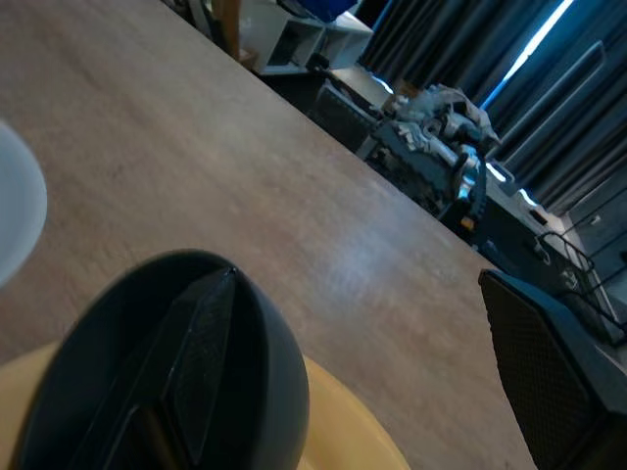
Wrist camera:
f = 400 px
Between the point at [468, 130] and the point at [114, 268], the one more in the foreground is the point at [114, 268].
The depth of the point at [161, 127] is 30 centimeters.
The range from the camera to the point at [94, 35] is 34 centimeters.
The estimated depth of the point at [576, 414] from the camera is 7 centimeters.
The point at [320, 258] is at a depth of 29 centimeters.
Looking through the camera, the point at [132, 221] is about 22 centimeters away.
